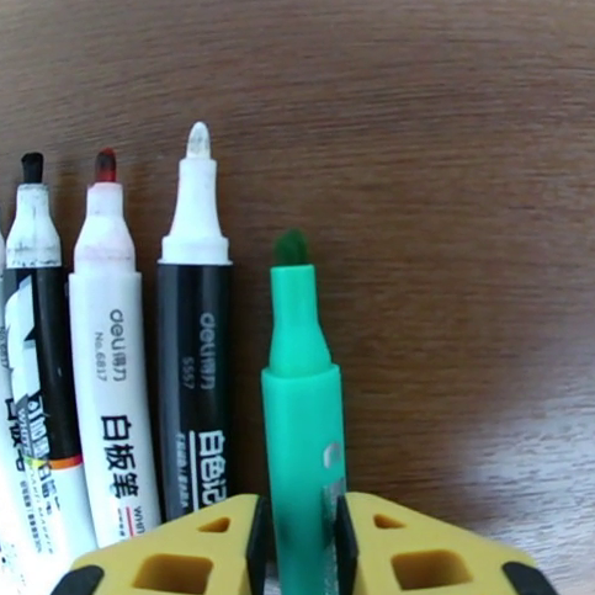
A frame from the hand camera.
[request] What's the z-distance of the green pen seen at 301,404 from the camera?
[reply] approx. 3.4 inches
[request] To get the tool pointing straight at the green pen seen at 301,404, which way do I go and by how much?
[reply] left: 0.1 inches / up: 0.9 inches
